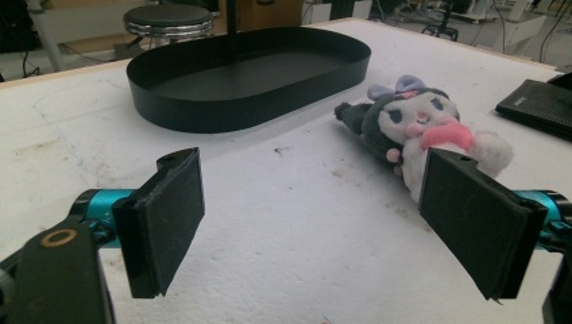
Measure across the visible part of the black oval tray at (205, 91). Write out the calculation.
Real span ≈ 24.7 cm
Opposite edges: (133, 97), (367, 61)
Span in the image = √((367 − 133)² + (97 − 61)²) = 237 px
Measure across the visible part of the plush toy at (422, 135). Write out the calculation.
Real span ≈ 6.0 cm
Opposite edges: (392, 164), (455, 105)
Span in the image = √((455 − 392)² + (164 − 105)²) = 86 px
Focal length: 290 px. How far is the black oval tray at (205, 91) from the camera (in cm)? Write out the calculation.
Depth = focal length × real span ÷ span in the image = 290 × 24.7 ÷ 237 = 30.2 cm
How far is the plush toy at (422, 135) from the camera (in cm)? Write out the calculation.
Depth = focal length × real span ÷ span in the image = 290 × 6.0 ÷ 86 = 20.2 cm
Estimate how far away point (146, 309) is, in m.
0.131
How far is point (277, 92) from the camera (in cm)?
25.9
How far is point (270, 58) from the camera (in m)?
0.400
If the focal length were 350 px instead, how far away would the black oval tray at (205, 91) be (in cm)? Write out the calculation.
Depth = focal length × real span ÷ span in the image = 350 × 24.7 ÷ 237 = 36.5 cm
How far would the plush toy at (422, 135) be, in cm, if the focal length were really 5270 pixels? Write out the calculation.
Depth = focal length × real span ÷ span in the image = 5270 × 6.0 ÷ 86 = 367.7 cm
